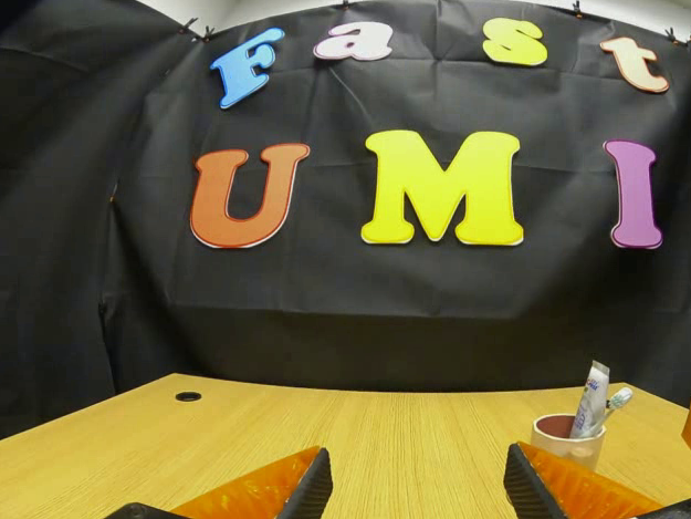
In this photo, of point (355,408) and point (293,340), the one closer to the camera is point (355,408).
The distance from the camera to point (584,251) is 24.7 inches.
Measured in 3D, the distance from point (315,215) to point (355,408) is 18.0 inches.
Measured in 3D, the distance from point (534,466) to point (293,340) is 25.8 inches.
Between point (280,111) and point (337,367), the nearer to the camera turns out to be point (337,367).
